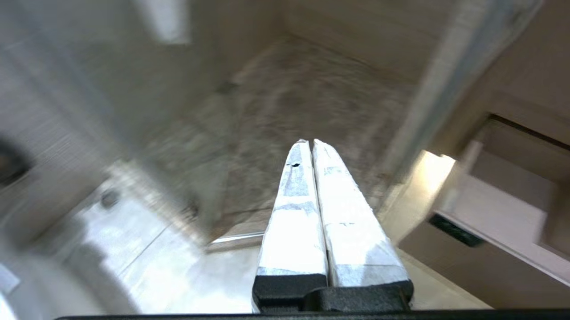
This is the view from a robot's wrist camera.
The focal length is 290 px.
Is it the case that point x=528, y=140 is closer to the camera than point x=410, y=262?
=> Yes.
For the log: distance between point x=125, y=271 and point x=327, y=63, in mm?
=> 1138
At what distance from the camera does point x=167, y=128 appear, in mm?
=> 1126
Work out how far point x=327, y=63 is from the camera's viewpoint. Use mm.
=> 1339
What is the distance between the camera and point x=125, y=271, in mm?
=> 865
In this picture, how far from the camera is point x=383, y=25, in mm?
=> 1162
